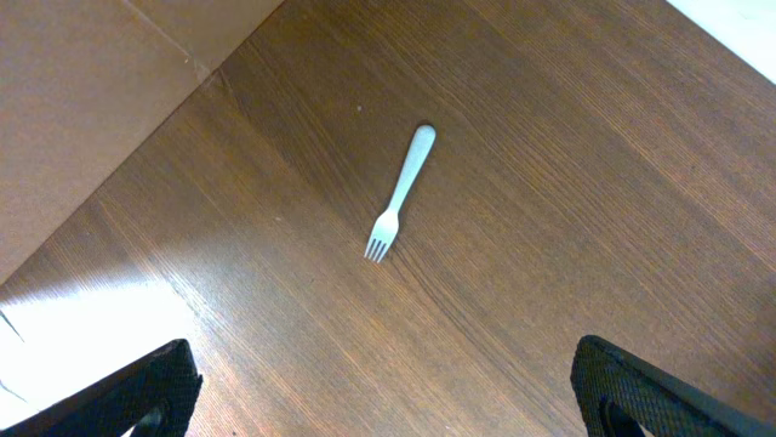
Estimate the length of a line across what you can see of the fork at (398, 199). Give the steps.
Real size: about 16.4 cm
Edges: (372, 260), (431, 126)
Apparent size = sqrt((431 - 372)^2 + (260 - 126)^2) = 146 px
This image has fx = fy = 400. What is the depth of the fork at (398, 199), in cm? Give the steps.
Distance from the camera = focal length * real size / apparent size = 400 * 16.4 / 146 = 44.9 cm
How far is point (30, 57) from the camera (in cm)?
32.8
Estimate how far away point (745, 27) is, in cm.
39.4
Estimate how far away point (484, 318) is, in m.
0.419
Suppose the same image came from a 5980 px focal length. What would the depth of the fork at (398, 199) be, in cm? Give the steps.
Distance from the camera = focal length * real size / apparent size = 5980 * 16.4 / 146 = 671.7 cm
